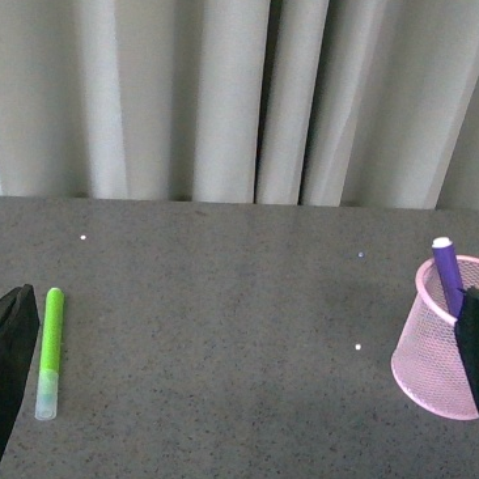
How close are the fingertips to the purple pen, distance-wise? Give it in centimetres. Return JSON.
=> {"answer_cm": 34.6}
